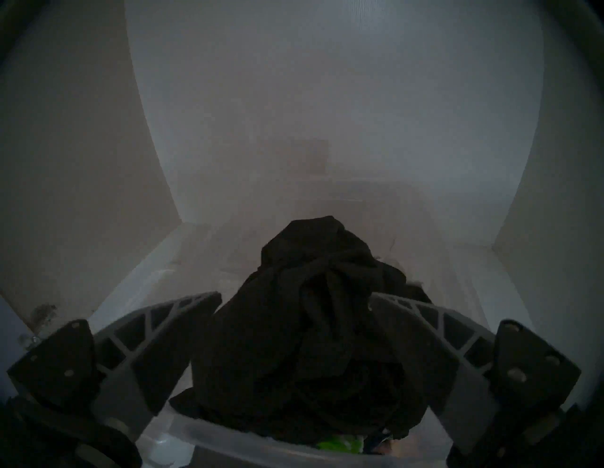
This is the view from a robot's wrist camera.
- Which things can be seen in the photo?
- A dark cloth, a clear plastic bin, two black gripper fingers, a bit of something bright green, and pale walls.
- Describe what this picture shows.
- In a dim view from a gripper's camera, a dark crumpled cloth sits between two black gripper fingers in a clear plastic bin with pale walls around it.
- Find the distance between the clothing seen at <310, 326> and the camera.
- Approximately 20.8 centimeters
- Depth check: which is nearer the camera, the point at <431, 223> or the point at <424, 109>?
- The point at <424, 109>
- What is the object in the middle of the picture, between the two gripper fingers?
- A dark crumpled cloth
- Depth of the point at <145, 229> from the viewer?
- Approximately 60.9 centimeters
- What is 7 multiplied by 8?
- 7 multiplied by 8 is 56.
